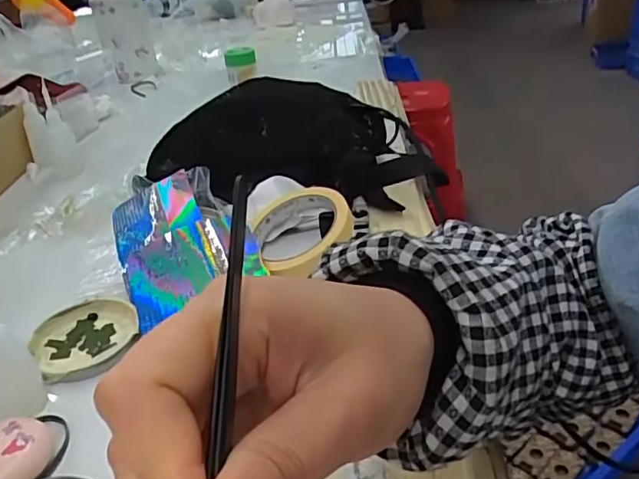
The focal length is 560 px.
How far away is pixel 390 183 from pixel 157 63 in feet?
2.55

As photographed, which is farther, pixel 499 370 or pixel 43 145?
pixel 43 145

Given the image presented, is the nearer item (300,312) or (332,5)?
(300,312)

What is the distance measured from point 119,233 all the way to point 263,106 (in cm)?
24.2

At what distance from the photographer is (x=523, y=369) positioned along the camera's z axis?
24.4cm

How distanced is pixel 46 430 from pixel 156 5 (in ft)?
6.73

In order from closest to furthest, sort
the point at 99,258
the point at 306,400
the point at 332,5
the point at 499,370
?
the point at 306,400
the point at 499,370
the point at 99,258
the point at 332,5

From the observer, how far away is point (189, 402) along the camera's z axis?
5.09 inches

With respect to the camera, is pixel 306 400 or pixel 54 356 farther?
pixel 54 356

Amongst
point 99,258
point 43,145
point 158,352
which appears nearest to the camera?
point 158,352

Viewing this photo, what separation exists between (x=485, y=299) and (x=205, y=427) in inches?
5.16

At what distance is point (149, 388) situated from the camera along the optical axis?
0.12m

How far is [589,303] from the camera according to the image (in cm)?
31.9

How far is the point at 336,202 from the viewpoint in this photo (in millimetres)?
474

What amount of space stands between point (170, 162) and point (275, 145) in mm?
127

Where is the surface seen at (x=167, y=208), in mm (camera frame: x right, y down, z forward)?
(-129, -27, 471)

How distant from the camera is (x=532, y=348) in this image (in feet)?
0.81

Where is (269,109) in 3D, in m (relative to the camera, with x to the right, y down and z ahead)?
(-0.057, -0.149, 0.638)

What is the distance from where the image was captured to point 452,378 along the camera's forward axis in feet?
0.71

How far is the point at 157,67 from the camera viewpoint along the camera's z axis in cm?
114.0

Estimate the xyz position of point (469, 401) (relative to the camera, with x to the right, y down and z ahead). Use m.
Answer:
(0.056, 0.060, 0.209)

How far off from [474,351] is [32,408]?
0.29 m

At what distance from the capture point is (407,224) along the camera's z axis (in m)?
0.52
